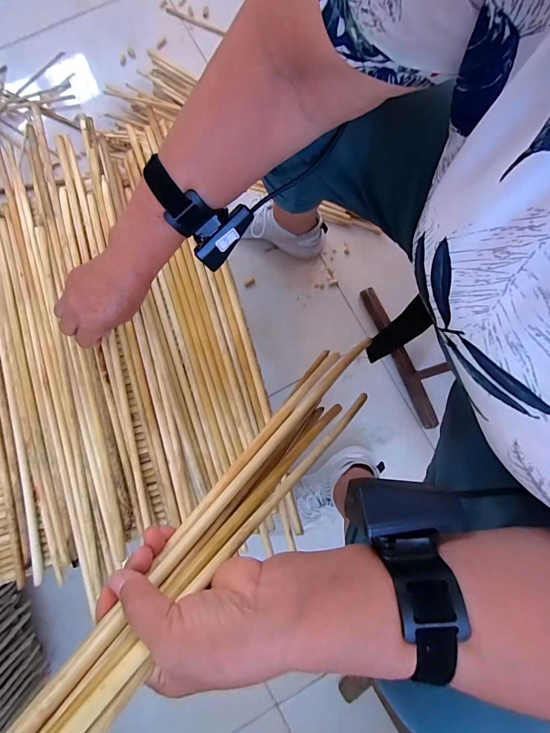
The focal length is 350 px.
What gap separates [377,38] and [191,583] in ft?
1.132

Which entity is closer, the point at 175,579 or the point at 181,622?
the point at 181,622

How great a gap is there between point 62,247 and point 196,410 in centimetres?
27.2

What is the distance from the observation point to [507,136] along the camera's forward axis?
16.5 centimetres

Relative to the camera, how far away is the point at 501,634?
0.672 ft

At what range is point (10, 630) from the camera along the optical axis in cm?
56.3

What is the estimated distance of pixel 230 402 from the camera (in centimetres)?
42.3

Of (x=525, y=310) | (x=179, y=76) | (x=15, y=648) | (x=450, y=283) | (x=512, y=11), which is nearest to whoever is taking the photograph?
(x=512, y=11)

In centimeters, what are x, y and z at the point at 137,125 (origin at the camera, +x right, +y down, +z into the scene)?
(-31.6, -54.8, 75.4)

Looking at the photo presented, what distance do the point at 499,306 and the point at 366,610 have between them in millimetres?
186

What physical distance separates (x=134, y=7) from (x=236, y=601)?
47.96 inches

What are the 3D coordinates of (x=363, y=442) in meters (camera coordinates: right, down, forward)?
(0.173, 0.151, 0.734)

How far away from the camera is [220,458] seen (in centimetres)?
41.8

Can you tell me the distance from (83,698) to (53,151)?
0.981 metres

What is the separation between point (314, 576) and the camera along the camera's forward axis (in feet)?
0.731

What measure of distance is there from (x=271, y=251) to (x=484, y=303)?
615 millimetres

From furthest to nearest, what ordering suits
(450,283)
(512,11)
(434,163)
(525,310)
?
(434,163), (450,283), (525,310), (512,11)

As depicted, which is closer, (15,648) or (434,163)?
(434,163)

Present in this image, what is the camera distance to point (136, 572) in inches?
8.87

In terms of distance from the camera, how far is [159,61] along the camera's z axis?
793mm

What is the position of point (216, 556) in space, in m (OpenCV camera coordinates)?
(-0.045, 0.137, 0.258)

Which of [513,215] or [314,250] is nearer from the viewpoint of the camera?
[513,215]

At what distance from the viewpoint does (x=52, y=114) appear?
757 millimetres
